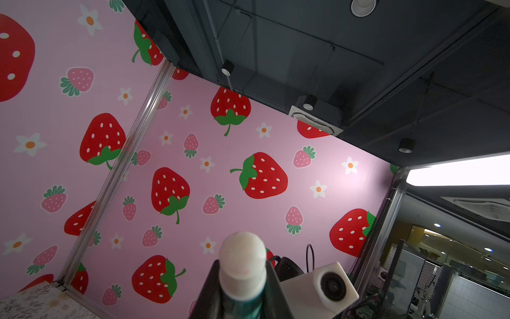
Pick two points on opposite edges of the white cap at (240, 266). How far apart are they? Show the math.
Real size ~ 1.7 cm
Edges: (220, 266), (265, 266)
Apparent size = 265 - 220 = 45 px
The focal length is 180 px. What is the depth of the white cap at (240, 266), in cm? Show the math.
Distance = focal length * real size / apparent size = 180 * 1.7 / 45 = 6.8 cm
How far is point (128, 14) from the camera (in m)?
0.581
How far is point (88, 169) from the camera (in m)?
0.641
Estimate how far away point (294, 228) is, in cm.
64.8
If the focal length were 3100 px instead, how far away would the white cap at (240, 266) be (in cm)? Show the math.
Distance = focal length * real size / apparent size = 3100 * 1.7 / 45 = 117.1 cm
